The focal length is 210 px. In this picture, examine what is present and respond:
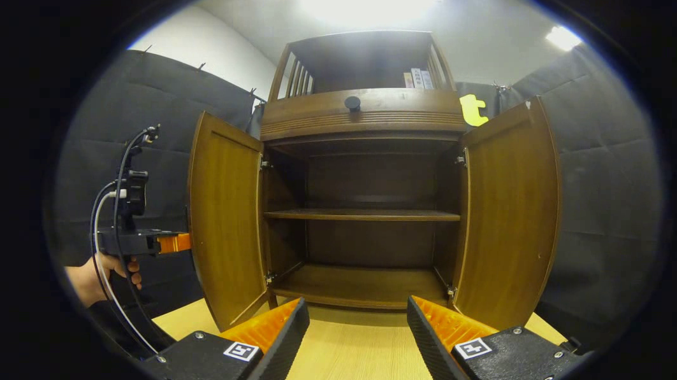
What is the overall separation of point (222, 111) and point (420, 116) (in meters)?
1.303

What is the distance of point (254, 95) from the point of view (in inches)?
59.79

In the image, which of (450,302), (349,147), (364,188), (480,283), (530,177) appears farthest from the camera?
(364,188)

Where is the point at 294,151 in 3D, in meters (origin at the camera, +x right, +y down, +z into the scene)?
(-0.144, -0.144, 0.643)

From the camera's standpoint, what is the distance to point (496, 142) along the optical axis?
0.288 meters

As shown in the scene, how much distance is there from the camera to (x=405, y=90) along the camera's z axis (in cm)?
47.5

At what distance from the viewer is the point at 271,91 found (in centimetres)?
57.1

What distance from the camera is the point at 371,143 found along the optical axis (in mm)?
546

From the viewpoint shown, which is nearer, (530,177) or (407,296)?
(530,177)

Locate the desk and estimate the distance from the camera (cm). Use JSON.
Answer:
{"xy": [356, 364], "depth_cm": 29.4}

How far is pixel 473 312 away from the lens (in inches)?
11.59

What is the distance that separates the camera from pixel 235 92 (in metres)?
1.290

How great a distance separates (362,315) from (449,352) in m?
0.596

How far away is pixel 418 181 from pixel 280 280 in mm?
659

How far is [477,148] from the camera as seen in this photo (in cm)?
36.5

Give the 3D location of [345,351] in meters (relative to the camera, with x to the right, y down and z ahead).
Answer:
(0.004, 0.441, 0.349)

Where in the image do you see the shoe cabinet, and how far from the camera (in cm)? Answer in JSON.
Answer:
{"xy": [362, 186], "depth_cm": 82.6}

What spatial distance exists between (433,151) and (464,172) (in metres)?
0.226

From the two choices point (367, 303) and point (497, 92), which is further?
point (497, 92)
